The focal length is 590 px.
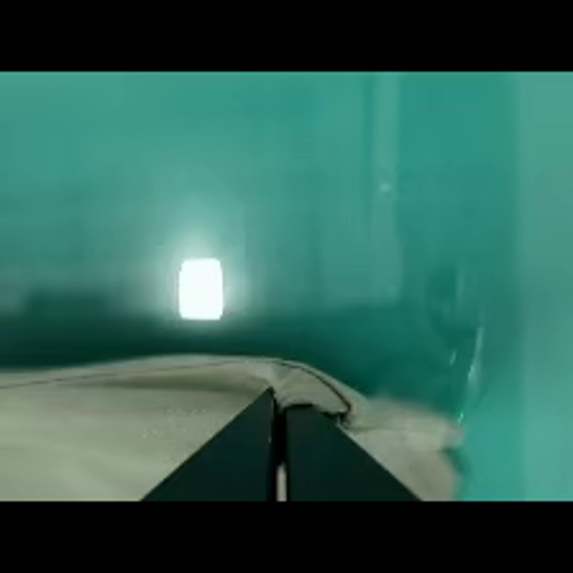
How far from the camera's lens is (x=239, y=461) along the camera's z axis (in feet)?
0.391

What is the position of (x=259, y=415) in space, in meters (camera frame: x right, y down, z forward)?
(0.003, 0.024, 0.146)

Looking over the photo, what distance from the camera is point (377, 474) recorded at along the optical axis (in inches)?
4.55

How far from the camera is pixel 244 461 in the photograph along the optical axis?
119 millimetres

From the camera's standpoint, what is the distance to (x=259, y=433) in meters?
0.134

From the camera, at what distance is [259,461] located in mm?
120

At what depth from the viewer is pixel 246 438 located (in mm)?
131

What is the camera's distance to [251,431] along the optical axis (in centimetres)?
13.5

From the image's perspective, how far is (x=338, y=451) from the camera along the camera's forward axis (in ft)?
0.413

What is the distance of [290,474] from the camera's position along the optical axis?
127 mm
